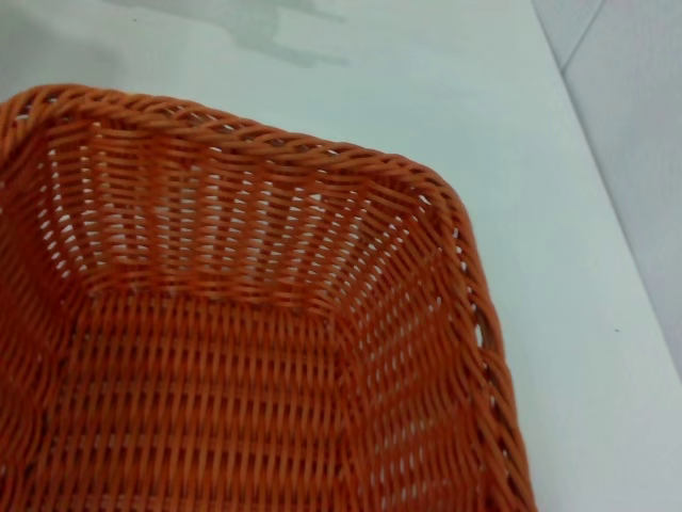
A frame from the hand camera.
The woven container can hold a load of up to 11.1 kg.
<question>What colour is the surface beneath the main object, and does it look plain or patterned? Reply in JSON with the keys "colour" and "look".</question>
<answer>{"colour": "whitish", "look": "plain"}</answer>
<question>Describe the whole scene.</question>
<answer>An empty, woven, orange-brown basket with a braided rim sits on a pale, whitish surface, partly cut off by the edges of the photo. A faint shadow falls across the surface near the top, and a light grey area lies beyond the surface's edge on the right.</answer>
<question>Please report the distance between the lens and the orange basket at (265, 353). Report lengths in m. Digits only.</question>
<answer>0.311</answer>
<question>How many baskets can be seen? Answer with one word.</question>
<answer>One</answer>
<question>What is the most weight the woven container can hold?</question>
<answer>11.1 kg</answer>
